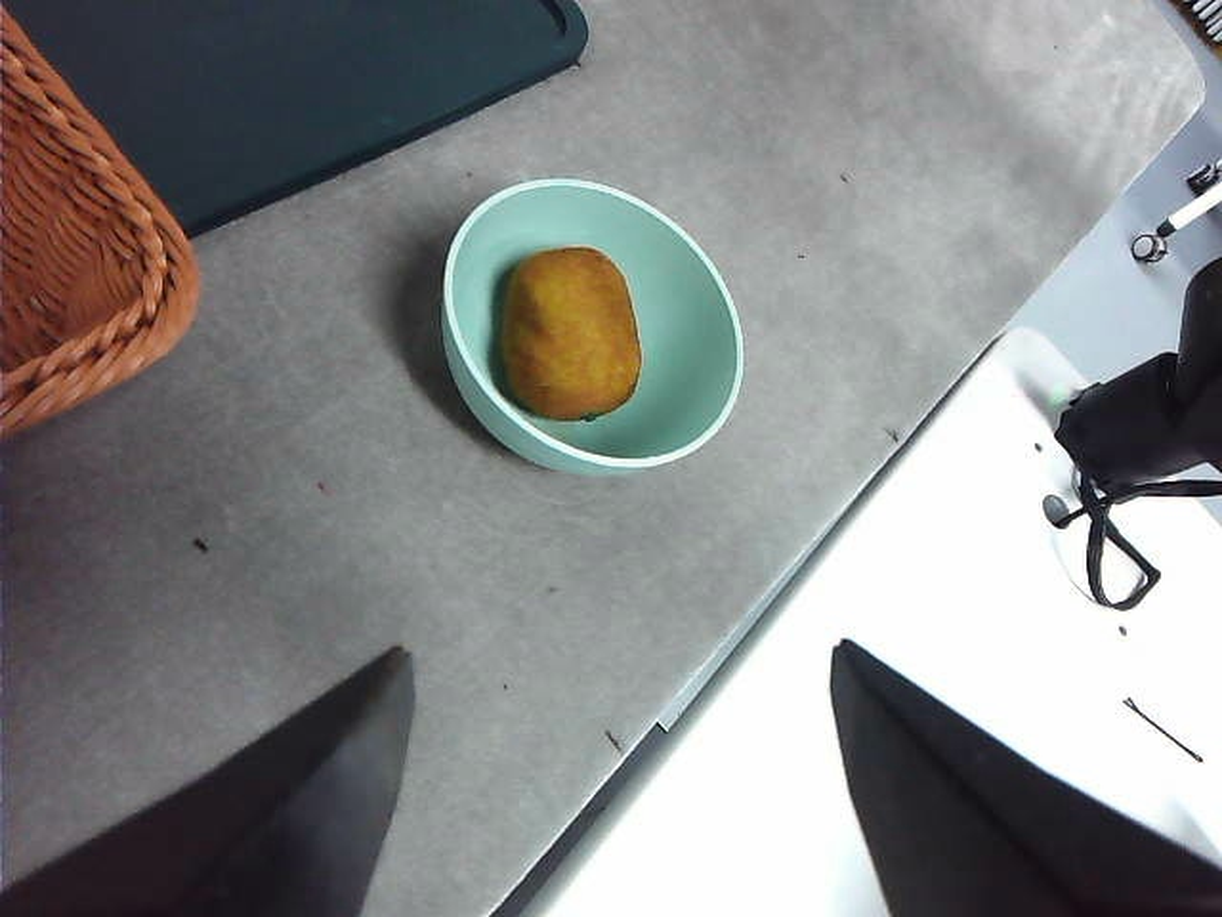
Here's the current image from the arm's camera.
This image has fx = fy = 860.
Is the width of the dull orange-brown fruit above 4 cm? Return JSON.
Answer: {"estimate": true}
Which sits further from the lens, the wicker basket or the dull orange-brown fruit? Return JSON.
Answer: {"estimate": "dull orange-brown fruit"}
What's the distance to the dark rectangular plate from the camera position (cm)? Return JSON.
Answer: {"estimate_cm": 35.7}
